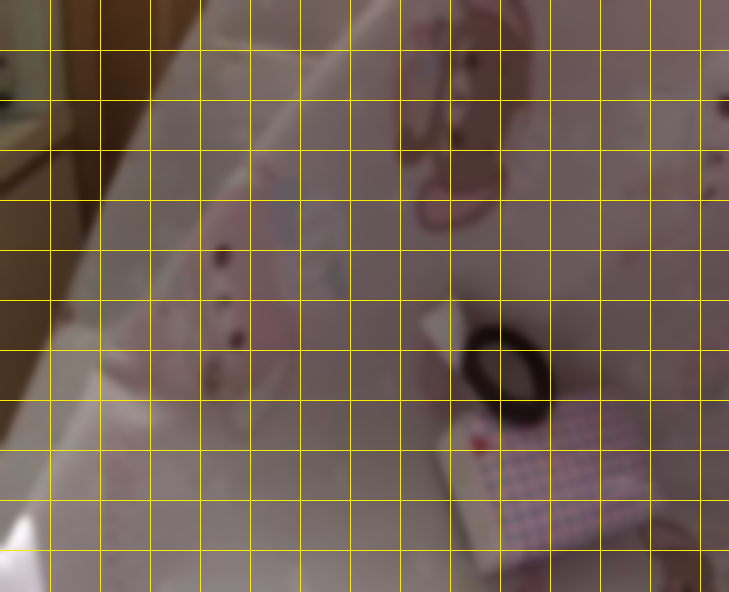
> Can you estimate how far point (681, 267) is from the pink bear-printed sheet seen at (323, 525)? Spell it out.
sixteen centimetres
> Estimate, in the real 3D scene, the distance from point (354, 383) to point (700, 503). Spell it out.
sixteen centimetres
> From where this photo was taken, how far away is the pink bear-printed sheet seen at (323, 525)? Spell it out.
eighteen centimetres
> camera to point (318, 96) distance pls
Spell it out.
eighteen centimetres
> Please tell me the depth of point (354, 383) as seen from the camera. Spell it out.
twenty-one centimetres
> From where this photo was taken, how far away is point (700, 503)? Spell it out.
twenty-two centimetres
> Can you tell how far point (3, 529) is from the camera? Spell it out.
seventeen centimetres
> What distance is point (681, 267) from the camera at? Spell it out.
twenty centimetres
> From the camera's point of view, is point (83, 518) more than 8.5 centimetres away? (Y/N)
Y
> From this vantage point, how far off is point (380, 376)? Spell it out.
twenty-one centimetres
